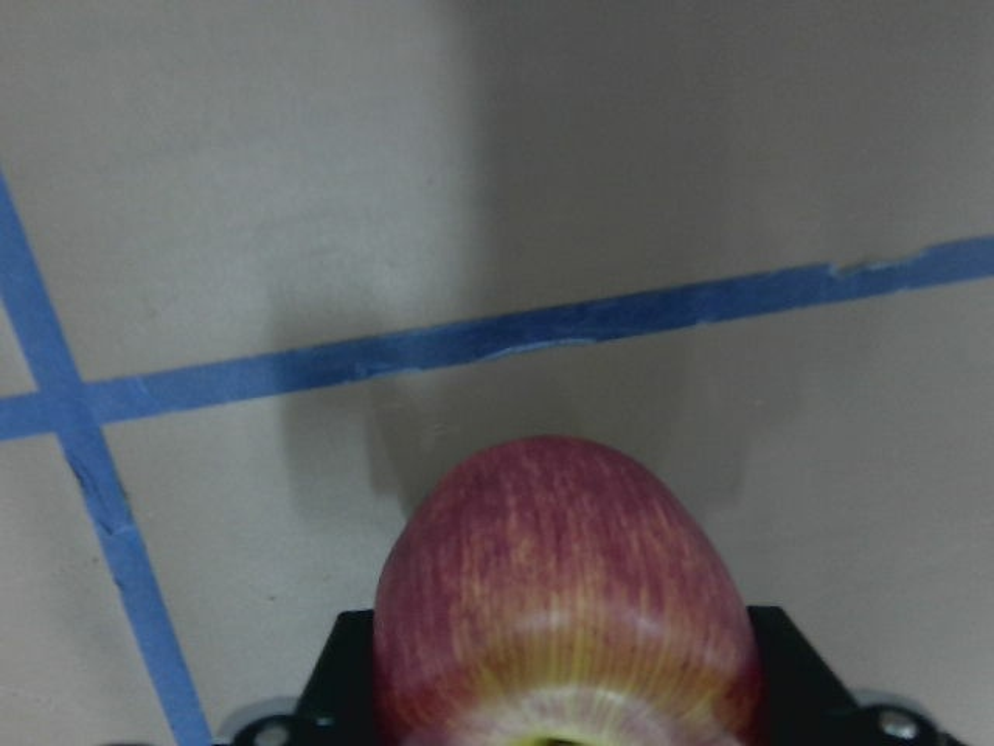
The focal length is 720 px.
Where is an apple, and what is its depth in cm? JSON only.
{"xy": [561, 606], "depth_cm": 12.4}
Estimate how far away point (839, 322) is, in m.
0.177
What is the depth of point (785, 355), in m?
0.178
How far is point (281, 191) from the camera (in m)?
0.155
